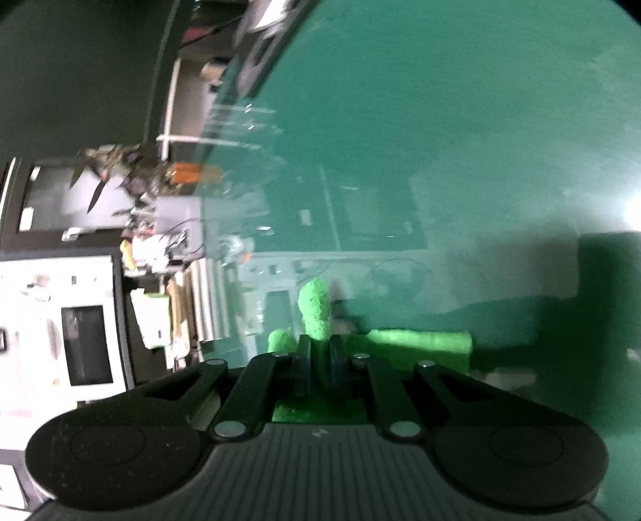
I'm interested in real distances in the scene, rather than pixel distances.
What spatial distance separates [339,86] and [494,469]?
0.218 meters

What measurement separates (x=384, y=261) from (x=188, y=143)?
1392 millimetres

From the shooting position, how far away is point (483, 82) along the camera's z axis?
0.097 meters

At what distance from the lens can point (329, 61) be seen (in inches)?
7.30

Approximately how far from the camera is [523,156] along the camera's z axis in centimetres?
9.1

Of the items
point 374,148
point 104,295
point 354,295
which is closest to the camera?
point 374,148

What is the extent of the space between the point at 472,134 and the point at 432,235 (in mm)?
51

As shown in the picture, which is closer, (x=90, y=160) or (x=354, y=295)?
(x=354, y=295)

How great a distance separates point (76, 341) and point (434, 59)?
1057 millimetres

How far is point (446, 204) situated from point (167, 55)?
336 millimetres

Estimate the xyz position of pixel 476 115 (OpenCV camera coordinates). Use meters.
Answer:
(0.070, -0.069, 0.104)

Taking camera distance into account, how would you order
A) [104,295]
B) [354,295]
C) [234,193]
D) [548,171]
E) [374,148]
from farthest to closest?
1. [104,295]
2. [234,193]
3. [354,295]
4. [374,148]
5. [548,171]

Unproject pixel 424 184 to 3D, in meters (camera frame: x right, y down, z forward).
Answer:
(0.051, -0.043, 0.134)

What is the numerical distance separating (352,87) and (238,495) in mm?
208

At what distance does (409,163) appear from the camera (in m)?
0.139

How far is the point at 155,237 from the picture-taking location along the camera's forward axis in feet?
1.788

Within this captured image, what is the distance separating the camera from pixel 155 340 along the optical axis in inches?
19.17

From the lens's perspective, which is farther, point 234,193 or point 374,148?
point 234,193

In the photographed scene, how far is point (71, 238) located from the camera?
0.843 metres

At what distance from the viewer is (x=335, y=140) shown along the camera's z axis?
188mm

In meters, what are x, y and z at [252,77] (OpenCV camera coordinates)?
(-0.073, -0.220, 0.278)

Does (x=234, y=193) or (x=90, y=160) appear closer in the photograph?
(x=234, y=193)

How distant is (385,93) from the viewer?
147 millimetres
